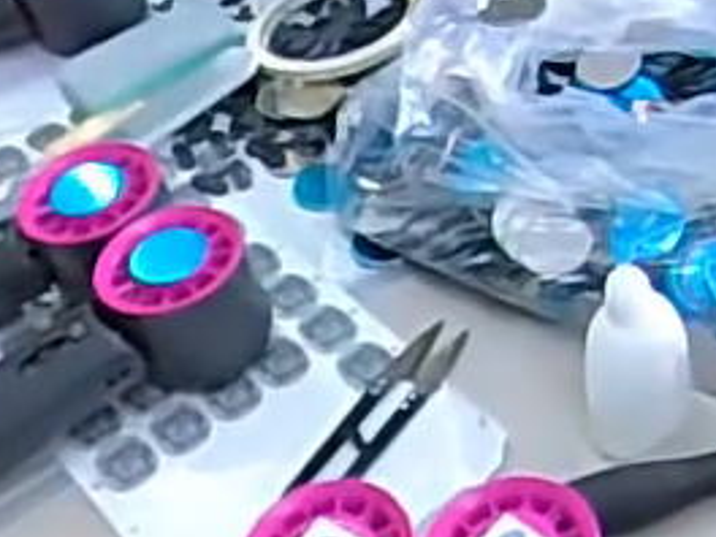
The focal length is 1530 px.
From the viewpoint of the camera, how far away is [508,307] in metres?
0.63

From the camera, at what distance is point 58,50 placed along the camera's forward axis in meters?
0.83

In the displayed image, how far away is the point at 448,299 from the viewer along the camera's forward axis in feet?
2.13

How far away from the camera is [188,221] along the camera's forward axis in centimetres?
64.0

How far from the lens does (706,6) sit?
69.4cm

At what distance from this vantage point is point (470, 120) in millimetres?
651

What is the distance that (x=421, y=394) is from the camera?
24.30 inches

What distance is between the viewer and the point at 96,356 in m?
0.62

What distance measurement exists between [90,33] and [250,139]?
0.423ft

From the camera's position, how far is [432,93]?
65.0cm

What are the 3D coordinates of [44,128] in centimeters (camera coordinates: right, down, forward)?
(-15.0, -7.0, 79.4)

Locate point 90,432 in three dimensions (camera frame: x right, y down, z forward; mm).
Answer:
(-101, 63, 643)

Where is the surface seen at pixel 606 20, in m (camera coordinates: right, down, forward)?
(0.116, -0.117, 0.716)

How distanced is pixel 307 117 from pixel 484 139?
0.13m
